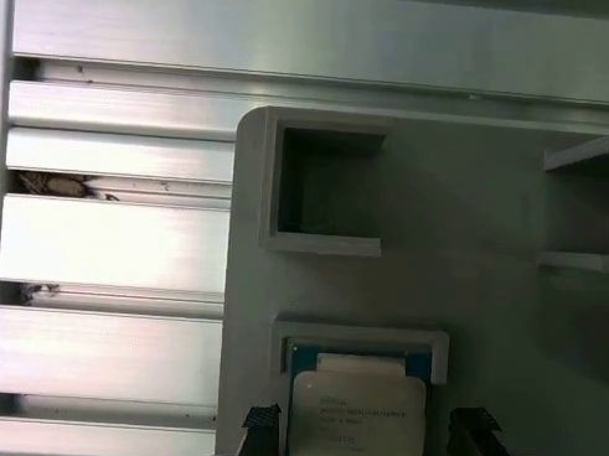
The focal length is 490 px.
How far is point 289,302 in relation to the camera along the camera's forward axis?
0.555 feet

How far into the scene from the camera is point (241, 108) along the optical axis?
17.7 cm

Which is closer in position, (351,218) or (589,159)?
(589,159)

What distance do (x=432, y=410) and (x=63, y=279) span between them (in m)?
0.14

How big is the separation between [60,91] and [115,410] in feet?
0.38

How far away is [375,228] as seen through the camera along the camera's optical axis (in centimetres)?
16.8

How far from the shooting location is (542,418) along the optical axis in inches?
6.58

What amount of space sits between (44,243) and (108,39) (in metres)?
0.08

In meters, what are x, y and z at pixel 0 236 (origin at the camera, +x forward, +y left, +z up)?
(0.180, 0.108, -0.003)

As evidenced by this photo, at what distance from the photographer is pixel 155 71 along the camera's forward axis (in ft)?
0.58

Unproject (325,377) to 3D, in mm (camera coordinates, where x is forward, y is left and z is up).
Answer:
(155, -7, -47)

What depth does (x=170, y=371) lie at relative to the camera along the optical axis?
0.18 metres

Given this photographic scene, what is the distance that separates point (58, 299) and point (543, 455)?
18.3 cm

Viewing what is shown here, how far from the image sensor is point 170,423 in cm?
17.9

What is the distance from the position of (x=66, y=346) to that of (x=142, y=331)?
0.090 feet

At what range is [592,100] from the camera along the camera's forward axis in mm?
172

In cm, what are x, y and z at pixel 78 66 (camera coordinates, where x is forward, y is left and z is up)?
(18.0, 8.0, 5.8)

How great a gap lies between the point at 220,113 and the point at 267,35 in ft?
0.11

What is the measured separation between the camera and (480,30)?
173mm

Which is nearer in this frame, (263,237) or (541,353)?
(263,237)
